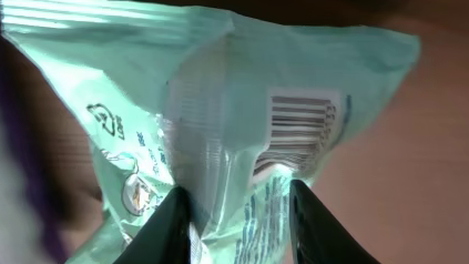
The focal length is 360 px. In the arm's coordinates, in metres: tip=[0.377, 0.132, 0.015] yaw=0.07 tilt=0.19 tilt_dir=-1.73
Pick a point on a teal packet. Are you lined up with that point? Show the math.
Teal packet: pixel (152, 72)
Where the gripper would land: (235, 150)
Error right in the picture ≈ -0.019 m
Error up in the picture ≈ 0.036 m
Picture right, in the arm's axes = (cos(yaw), sin(yaw)) = (cos(0.07), sin(0.07)) = (0.998, 0.070)
Picture up, in the arm's axes = (-sin(yaw), cos(yaw)) = (-0.070, 0.998)
Move = error right × picture right + error up × picture up = -0.019 × (0.998, 0.070) + 0.036 × (-0.070, 0.998) = (-0.021, 0.035) m
Target = tip + move = (0.377, 0.132) + (-0.021, 0.035) = (0.356, 0.167) m
Length of the move = √((-0.021)² + 0.035²) = 0.041 m
Lined up (within 0.02 m)? 0.041 ≥ 0.02, so no
